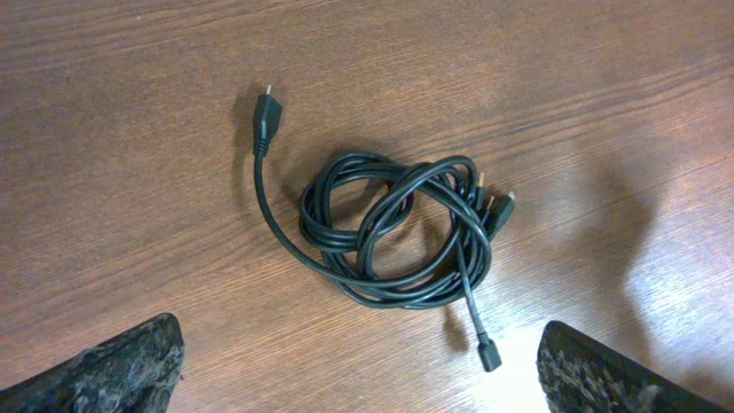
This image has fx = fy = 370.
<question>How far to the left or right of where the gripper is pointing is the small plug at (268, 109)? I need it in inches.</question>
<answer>left by 2.8 inches</answer>
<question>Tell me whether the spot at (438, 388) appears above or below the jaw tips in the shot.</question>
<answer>below</answer>
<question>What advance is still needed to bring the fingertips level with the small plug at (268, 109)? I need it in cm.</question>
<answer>20.0 centimetres</answer>
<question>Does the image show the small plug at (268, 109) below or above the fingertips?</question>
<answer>above</answer>
